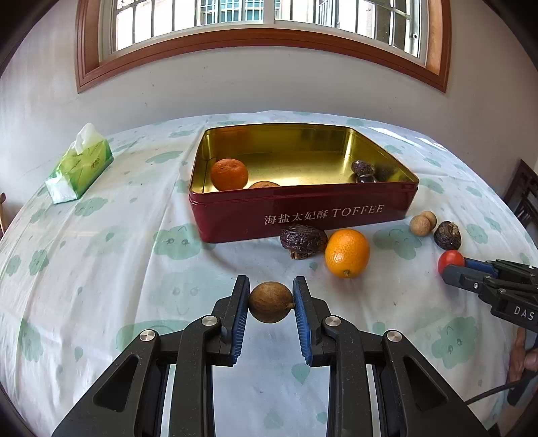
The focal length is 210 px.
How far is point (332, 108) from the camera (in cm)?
61.7
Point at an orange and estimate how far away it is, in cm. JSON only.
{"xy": [347, 253], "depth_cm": 13.7}
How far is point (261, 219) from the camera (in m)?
0.168
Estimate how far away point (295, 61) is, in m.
0.498
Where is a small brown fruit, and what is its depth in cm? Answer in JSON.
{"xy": [271, 302], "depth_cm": 9.9}
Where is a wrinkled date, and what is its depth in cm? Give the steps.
Location: (303, 241)
Edge pixels: (283, 247), (325, 233)
Size in pixels = √((325 - 283)² + (247 - 233)²) = 44 px
Actual size ≈ 3.4 cm
Depth = focal length · actual size / size in pixels = 210 · 3.4 / 44 = 16.2 cm
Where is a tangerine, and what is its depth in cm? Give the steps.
Location: (229, 174)
Edge pixels: (209, 175), (248, 172)
Size in pixels = √((248 - 209)² + (175 - 172)²) = 39 px
Actual size ≈ 4.1 cm
Depth = focal length · actual size / size in pixels = 210 · 4.1 / 39 = 22.1 cm
